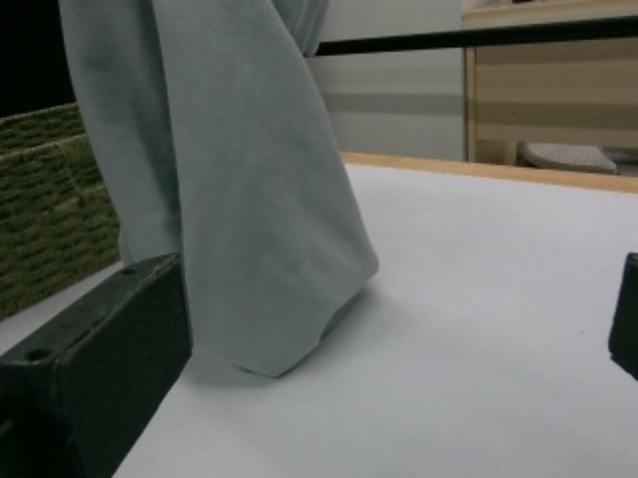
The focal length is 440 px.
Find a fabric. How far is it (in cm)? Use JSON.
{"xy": [206, 120], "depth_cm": 22.4}
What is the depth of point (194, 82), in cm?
21.9
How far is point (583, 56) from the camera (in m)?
1.272
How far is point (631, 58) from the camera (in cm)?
120.5
